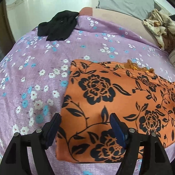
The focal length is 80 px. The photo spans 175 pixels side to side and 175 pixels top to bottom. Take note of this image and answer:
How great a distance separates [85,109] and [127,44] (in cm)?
44.9

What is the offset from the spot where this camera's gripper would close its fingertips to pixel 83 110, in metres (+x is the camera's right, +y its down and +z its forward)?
(-0.002, -0.003, 0.010)

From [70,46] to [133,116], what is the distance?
342mm

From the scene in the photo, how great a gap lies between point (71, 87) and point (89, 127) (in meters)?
0.085

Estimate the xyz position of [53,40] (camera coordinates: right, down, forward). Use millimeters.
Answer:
(-176, -251, 354)

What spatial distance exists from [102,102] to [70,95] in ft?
0.199

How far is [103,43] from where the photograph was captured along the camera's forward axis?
363 mm

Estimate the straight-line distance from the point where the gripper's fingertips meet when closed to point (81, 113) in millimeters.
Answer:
9

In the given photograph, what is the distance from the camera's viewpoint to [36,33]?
0.439 meters

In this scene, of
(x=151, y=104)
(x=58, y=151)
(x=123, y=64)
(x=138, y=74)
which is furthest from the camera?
(x=123, y=64)

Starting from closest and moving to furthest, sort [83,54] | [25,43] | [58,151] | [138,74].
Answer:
[58,151]
[138,74]
[83,54]
[25,43]

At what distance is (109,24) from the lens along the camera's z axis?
405 mm

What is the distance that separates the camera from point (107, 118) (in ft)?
0.439

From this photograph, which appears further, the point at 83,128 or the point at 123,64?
the point at 123,64

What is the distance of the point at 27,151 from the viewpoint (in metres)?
0.095

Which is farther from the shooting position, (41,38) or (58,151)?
(41,38)

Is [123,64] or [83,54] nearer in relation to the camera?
[123,64]

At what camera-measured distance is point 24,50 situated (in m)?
0.323

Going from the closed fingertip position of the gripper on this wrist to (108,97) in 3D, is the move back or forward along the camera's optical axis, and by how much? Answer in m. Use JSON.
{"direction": "forward", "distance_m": 0.026}

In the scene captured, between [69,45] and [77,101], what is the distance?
0.952 ft

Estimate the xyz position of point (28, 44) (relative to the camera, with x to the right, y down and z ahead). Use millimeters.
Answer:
(-351, -270, 357)

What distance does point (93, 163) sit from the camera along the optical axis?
0.087 m

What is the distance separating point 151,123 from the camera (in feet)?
0.408

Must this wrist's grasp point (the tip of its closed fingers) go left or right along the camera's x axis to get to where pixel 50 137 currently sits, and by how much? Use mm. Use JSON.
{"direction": "left", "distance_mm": 34}

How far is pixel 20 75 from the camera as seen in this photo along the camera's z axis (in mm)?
216

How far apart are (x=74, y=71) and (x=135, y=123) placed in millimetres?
175

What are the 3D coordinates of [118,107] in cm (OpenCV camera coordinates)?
(5.9, 3.7, 14.6)
